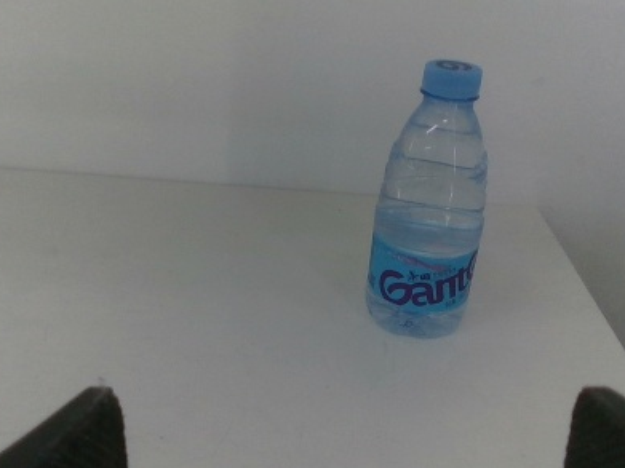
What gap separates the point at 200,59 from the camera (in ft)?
1.916

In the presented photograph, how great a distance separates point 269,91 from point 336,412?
30.7 cm

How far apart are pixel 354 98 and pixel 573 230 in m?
0.234

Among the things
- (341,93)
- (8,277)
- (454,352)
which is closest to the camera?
(454,352)

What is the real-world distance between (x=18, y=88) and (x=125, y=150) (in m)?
0.098

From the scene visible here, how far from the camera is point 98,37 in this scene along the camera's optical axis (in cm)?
57.6

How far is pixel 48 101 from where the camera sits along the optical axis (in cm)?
60.0

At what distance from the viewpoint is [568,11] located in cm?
56.8

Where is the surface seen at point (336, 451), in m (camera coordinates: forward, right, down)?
(0.352, 0.012, 0.107)

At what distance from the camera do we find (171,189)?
0.625 metres

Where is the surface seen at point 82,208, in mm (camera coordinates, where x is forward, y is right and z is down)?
(576, -184, -20)

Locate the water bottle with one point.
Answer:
(432,202)

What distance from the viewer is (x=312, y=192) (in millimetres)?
643

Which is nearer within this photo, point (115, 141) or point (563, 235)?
point (115, 141)

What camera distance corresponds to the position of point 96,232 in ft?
1.773

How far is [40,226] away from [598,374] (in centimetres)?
40.0

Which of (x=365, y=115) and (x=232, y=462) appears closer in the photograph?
(x=232, y=462)

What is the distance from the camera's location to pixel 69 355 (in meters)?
0.402
